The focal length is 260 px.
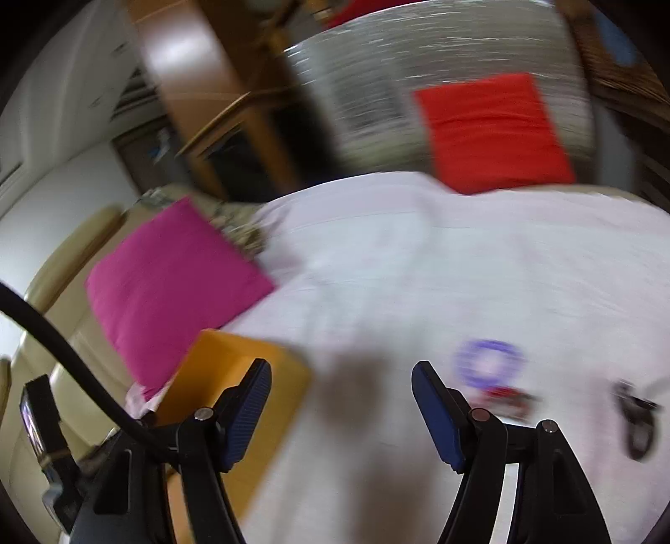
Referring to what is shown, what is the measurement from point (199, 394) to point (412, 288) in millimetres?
354

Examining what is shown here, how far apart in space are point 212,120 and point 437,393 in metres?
0.962

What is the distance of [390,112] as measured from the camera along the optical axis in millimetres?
695

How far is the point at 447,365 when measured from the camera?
0.230 m

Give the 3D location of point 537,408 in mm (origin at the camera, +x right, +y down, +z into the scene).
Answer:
(170, 97, 156)

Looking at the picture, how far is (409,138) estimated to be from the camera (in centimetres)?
74.6

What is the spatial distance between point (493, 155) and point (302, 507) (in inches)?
29.95

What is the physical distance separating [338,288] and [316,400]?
0.194m

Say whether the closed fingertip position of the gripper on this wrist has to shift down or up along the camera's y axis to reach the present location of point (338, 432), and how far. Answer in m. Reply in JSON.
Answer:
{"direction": "down", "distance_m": 0.099}

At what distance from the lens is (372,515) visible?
154mm

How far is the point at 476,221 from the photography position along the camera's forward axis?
396mm

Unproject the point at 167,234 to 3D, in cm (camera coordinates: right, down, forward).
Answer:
(-37.8, -13.4, 46.6)

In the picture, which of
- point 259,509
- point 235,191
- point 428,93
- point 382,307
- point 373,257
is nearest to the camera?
point 259,509

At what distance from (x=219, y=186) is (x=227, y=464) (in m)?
1.066

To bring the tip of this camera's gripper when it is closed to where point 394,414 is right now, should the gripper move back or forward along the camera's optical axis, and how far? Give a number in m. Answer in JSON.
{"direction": "forward", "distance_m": 0.093}

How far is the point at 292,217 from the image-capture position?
0.575 metres

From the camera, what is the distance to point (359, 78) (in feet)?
2.041

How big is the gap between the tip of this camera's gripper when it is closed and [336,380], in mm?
159

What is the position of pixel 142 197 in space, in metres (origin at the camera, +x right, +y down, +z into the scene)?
(-0.744, -0.371, 0.712)

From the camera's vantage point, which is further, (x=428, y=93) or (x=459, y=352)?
(x=428, y=93)

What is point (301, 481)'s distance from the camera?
198 millimetres

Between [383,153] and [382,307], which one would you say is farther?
[383,153]

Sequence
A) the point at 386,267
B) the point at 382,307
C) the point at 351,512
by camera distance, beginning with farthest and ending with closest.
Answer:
the point at 386,267 > the point at 382,307 > the point at 351,512

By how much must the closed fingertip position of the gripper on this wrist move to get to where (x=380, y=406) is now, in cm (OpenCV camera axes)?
(3.9, 7.3, 10.6)

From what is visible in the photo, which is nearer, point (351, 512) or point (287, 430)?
point (351, 512)

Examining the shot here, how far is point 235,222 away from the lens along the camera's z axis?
736mm

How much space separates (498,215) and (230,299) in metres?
0.524
